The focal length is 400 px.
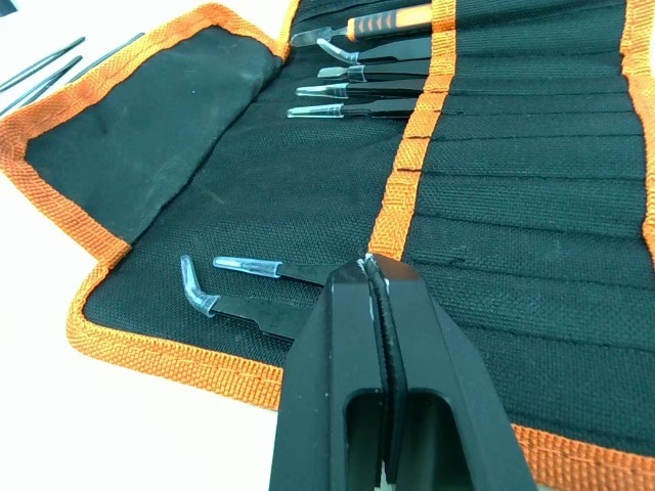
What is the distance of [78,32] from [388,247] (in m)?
0.406

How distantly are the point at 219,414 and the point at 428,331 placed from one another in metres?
0.058

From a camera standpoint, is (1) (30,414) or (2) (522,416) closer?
(2) (522,416)

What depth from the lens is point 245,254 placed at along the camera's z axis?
12.7 cm

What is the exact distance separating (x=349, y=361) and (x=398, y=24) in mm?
169

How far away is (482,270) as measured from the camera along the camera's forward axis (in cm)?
10.6

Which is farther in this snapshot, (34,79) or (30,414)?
(34,79)

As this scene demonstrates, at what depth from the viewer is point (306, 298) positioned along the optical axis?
0.373 ft

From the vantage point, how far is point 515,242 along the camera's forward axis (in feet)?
0.356

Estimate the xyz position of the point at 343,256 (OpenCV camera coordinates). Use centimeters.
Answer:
(0.5, 0.4, 11.8)

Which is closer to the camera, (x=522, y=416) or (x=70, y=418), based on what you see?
(x=522, y=416)

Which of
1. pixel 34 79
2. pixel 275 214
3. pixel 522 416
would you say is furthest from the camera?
pixel 34 79

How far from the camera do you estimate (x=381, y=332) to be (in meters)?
0.069

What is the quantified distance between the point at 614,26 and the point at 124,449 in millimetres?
211

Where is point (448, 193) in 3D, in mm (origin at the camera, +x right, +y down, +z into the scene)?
(37, -15, 123)

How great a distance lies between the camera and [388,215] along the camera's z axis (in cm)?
12.2

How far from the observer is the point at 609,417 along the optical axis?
0.078 m

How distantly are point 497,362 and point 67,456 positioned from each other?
10.5 centimetres

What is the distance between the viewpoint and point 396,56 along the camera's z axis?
18.3cm

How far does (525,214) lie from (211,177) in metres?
0.115

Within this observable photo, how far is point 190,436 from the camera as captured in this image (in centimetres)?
9.4

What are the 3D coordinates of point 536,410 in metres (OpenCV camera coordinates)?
(0.043, 0.035, 0.082)

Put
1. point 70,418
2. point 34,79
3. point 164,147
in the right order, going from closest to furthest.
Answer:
point 70,418, point 164,147, point 34,79
